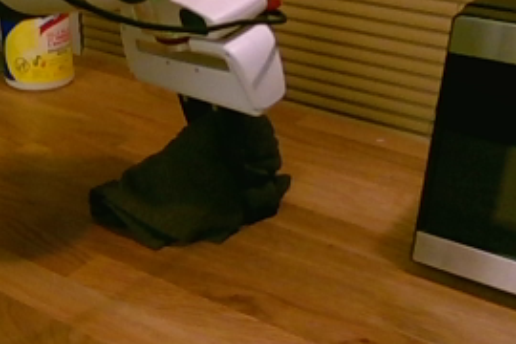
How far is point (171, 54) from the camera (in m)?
0.720
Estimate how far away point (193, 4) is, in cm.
62.8
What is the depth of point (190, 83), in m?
0.716
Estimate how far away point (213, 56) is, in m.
0.667
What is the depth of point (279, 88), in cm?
65.6
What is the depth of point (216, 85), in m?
0.683
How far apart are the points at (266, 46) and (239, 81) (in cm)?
3.6
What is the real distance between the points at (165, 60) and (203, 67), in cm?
5.9
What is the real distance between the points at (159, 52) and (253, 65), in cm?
13.4
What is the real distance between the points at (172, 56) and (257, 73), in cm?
11.4
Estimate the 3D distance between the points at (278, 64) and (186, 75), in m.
0.102
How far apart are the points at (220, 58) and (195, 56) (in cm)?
3.7
